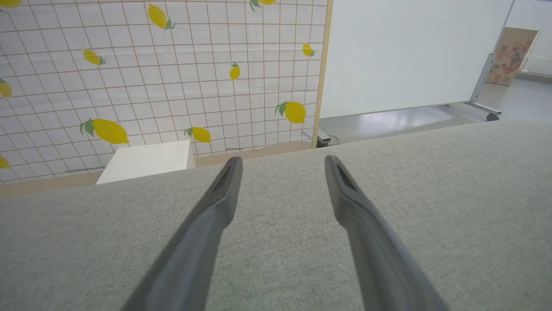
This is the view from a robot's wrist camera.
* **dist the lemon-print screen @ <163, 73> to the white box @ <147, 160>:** 10.1 inches
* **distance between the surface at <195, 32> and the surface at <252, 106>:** 10.6 inches
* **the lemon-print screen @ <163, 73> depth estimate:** 23.4 inches
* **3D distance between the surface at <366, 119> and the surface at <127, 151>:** 45.3 inches
